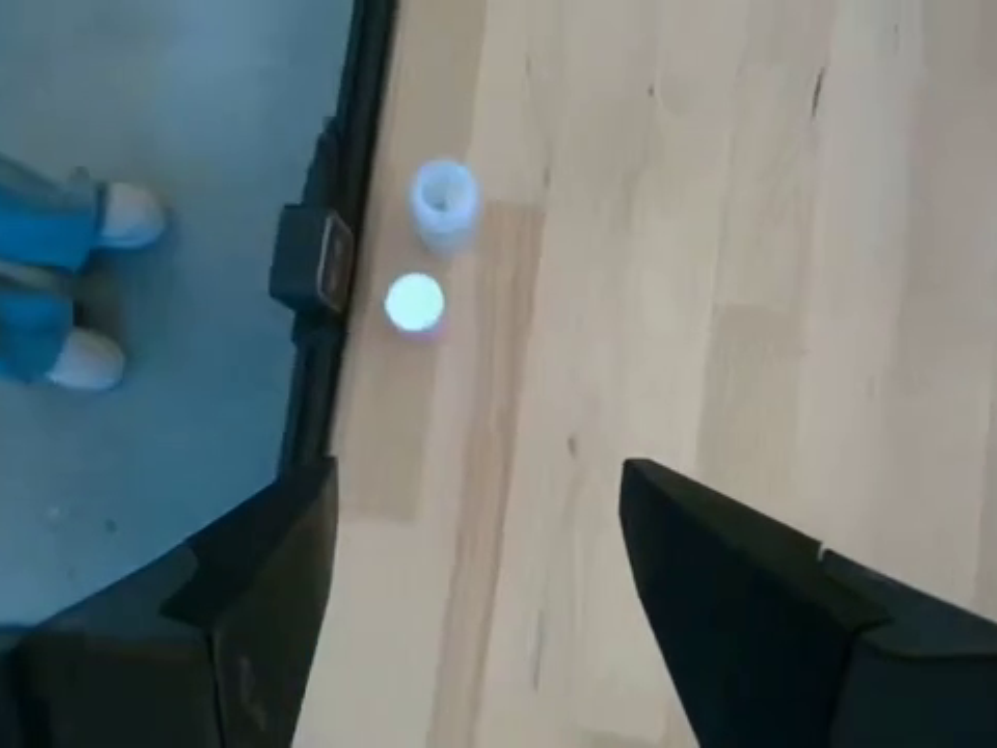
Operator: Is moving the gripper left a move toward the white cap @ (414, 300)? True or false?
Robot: True
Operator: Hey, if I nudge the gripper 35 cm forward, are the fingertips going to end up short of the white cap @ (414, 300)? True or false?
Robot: False
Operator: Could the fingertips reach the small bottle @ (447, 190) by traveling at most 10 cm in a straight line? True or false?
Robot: False
